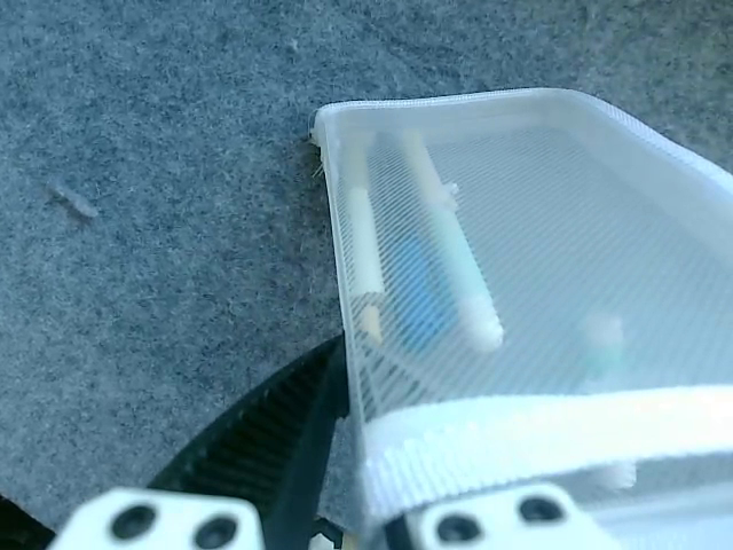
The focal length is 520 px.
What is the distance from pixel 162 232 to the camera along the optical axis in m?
0.268

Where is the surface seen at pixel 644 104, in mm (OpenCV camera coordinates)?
(140, -83, 259)

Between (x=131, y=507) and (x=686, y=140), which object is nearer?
(x=131, y=507)

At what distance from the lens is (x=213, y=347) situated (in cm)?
27.3

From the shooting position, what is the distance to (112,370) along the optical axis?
275 millimetres

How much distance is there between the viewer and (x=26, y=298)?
0.895 ft

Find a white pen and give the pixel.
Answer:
(363, 241)

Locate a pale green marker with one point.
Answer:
(458, 269)

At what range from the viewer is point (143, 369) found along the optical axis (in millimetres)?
276

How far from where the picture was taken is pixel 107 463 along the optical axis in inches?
10.98

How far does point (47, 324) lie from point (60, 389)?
0.035 m

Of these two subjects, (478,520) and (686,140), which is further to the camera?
(686,140)

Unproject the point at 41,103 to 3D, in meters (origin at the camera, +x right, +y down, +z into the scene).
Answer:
(-0.163, -0.085, 0.264)

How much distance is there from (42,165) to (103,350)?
100 millimetres

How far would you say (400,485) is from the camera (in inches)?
3.27

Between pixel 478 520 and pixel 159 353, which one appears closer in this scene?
pixel 478 520

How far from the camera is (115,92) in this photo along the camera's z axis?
0.865ft

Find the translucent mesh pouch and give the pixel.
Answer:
[561, 219]

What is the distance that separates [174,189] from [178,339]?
7.8 cm

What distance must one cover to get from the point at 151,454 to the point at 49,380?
6.6 cm
